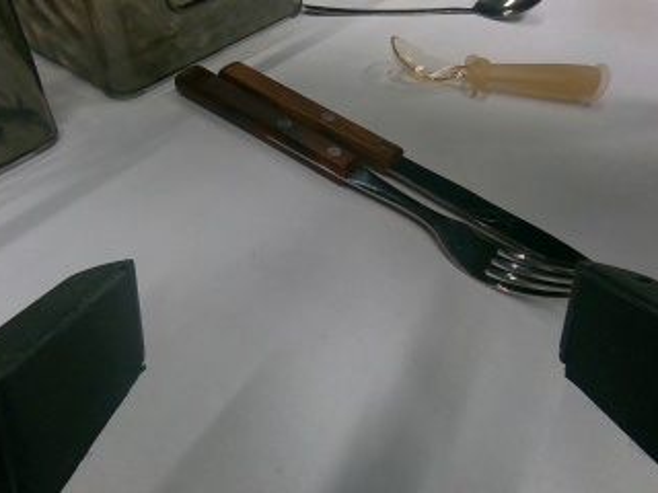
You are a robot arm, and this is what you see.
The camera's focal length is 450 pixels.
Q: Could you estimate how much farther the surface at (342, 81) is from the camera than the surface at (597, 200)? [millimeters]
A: Roughly 32 mm.
